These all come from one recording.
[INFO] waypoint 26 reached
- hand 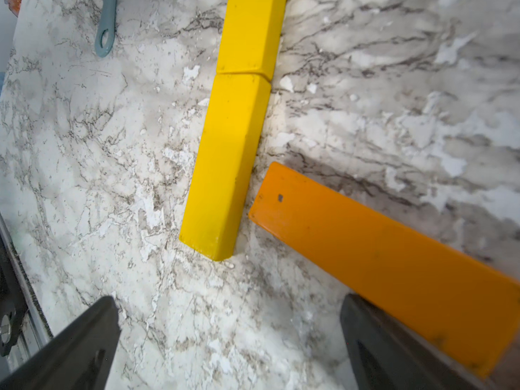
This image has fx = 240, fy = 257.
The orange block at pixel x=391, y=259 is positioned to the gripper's right.
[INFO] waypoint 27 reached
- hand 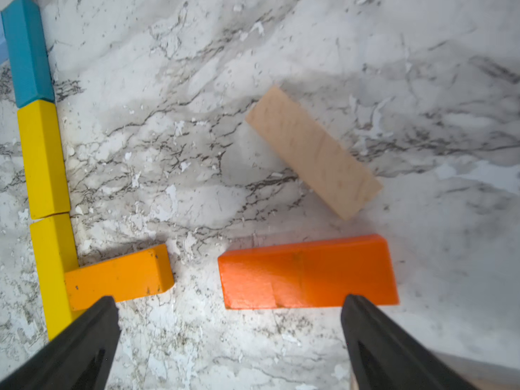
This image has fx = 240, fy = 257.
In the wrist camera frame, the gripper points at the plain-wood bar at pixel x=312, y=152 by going up.
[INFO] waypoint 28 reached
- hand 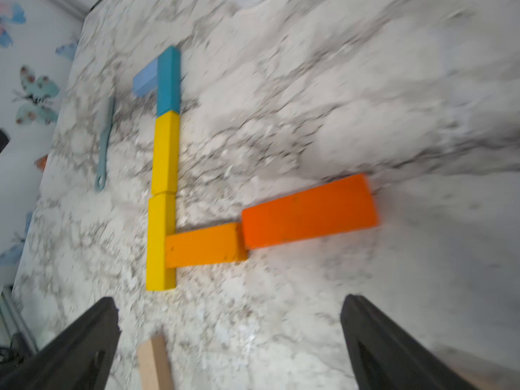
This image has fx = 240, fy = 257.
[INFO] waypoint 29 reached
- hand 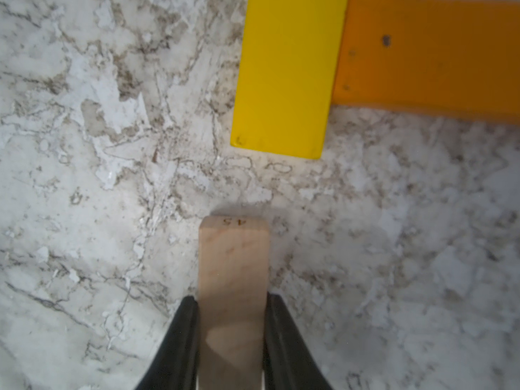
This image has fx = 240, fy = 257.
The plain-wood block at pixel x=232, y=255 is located 1.1 inches from the end effector's fingertips.
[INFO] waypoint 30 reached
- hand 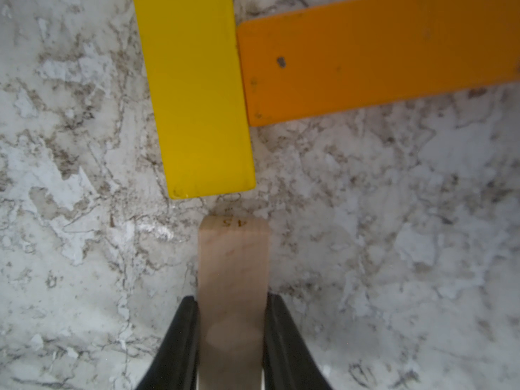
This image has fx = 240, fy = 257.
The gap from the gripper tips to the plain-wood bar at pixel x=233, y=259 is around 1.1 inches.
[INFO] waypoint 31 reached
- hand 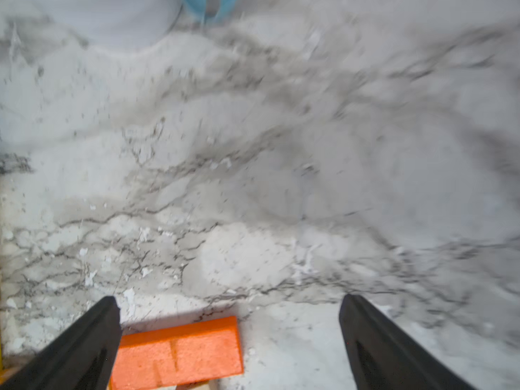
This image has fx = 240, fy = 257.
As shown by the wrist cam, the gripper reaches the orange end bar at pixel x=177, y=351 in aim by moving down.
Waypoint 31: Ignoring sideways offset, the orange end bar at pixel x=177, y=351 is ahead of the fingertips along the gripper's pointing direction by 1.2 inches.
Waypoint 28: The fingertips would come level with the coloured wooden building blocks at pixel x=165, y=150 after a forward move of 7.5 inches.
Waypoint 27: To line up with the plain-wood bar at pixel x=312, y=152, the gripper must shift right.
